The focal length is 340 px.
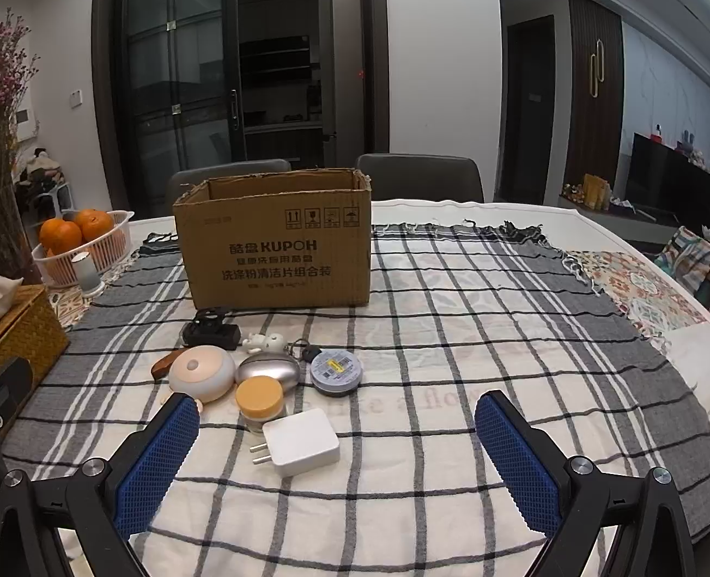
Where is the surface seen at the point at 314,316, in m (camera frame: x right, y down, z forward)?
(-0.050, 0.034, 0.412)

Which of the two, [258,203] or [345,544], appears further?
[258,203]

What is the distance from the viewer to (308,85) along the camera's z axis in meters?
3.21

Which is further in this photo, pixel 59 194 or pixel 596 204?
pixel 596 204

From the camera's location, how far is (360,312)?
41.7cm

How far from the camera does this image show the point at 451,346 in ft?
1.19

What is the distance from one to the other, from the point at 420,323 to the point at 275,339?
173 millimetres

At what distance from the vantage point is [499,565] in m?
0.16

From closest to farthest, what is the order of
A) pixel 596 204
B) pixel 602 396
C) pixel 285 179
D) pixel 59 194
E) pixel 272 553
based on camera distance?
pixel 272 553, pixel 602 396, pixel 285 179, pixel 59 194, pixel 596 204

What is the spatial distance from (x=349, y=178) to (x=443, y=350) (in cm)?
27.9

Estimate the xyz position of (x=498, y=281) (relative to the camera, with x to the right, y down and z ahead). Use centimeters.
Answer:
(22.1, -1.2, 48.4)

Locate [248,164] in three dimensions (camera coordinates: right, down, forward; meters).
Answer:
(-0.280, -0.331, 0.818)

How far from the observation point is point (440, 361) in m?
0.34

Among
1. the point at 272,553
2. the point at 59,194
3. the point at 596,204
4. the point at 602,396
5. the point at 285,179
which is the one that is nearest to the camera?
the point at 272,553

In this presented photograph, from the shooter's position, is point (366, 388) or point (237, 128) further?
point (237, 128)

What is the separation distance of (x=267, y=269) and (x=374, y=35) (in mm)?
1437

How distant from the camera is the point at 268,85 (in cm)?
316.1

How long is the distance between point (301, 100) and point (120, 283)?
138.38 inches

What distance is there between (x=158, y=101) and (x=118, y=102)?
10.69 inches

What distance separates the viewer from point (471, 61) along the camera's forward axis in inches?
51.22

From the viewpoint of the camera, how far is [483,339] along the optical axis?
1.216ft

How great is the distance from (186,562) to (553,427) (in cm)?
32.7

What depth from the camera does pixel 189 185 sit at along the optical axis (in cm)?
80.5
